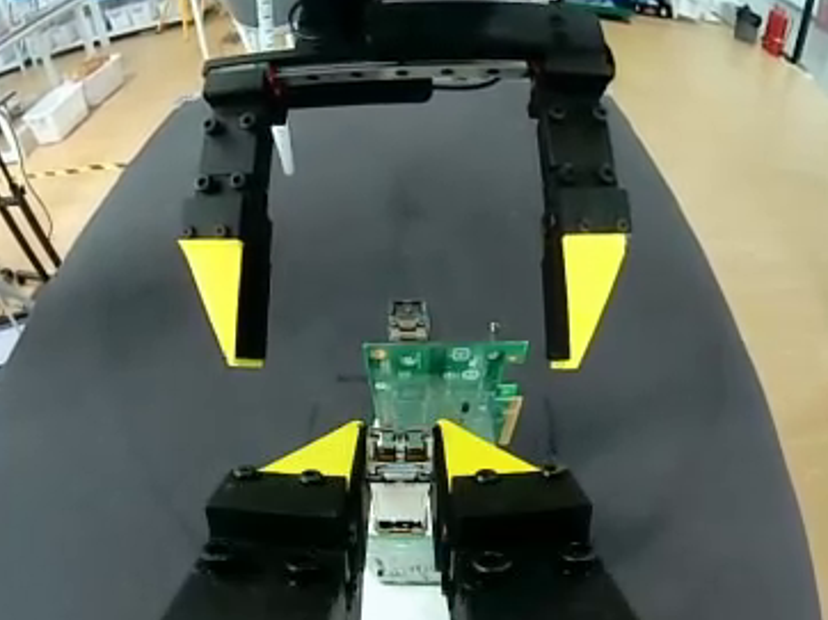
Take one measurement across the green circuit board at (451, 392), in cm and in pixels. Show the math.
True span ~ 6.5 cm
Edges: (371, 392), (518, 392)
Apparent span = 518 - 371 = 147 px
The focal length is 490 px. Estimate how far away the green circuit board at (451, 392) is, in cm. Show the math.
Depth = focal length * true span / apparent span = 490 * 6.5 / 147 = 21.7 cm
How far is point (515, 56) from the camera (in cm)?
13.9
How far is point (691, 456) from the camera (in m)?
0.27
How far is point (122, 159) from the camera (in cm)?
209.1
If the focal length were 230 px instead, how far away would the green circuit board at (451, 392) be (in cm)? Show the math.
Depth = focal length * true span / apparent span = 230 * 6.5 / 147 = 10.2 cm
